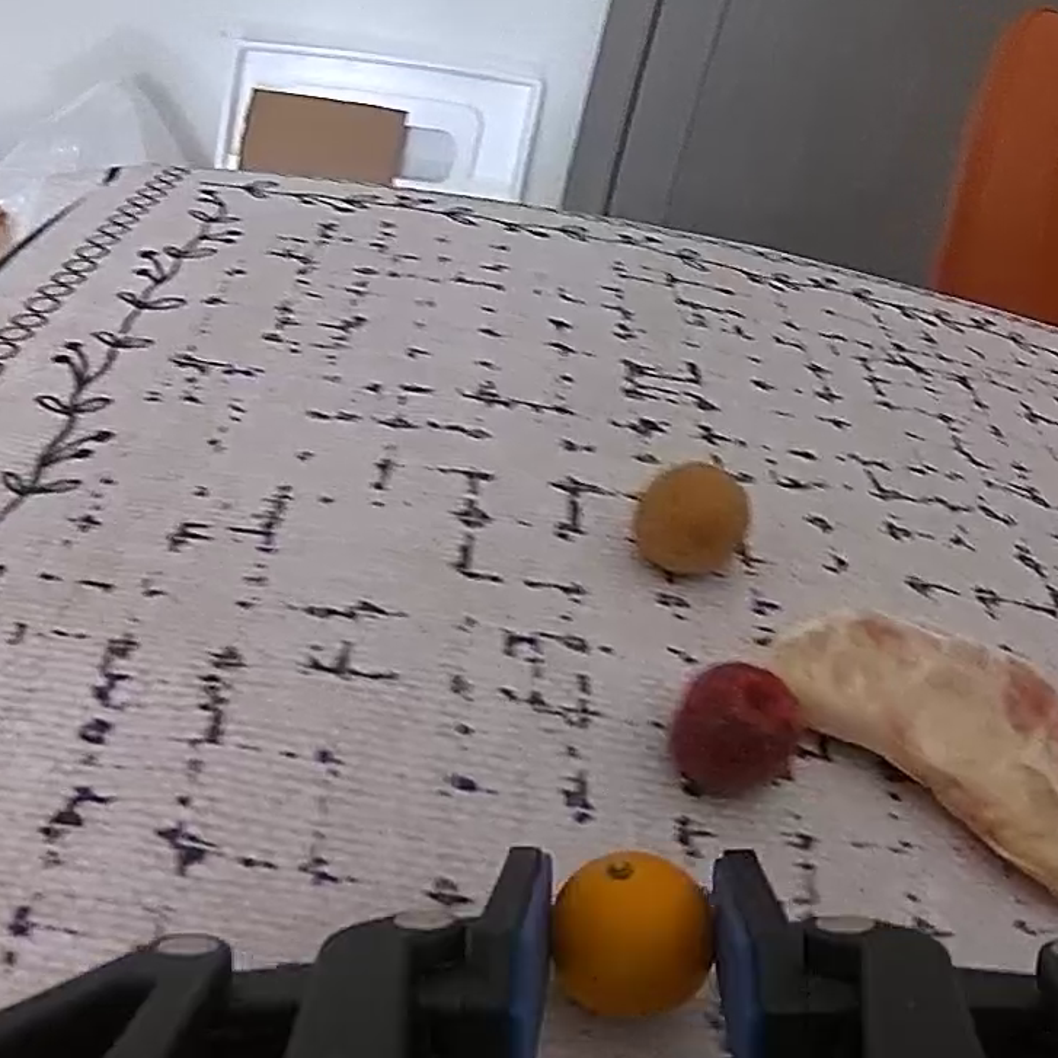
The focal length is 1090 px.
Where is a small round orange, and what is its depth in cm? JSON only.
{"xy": [629, 919], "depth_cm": 13.0}
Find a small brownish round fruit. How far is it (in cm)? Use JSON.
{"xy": [693, 511], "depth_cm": 24.0}
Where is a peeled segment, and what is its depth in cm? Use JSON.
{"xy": [943, 708], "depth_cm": 21.6}
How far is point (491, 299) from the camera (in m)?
0.346
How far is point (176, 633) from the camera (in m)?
0.195
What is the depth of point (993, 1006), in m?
0.094
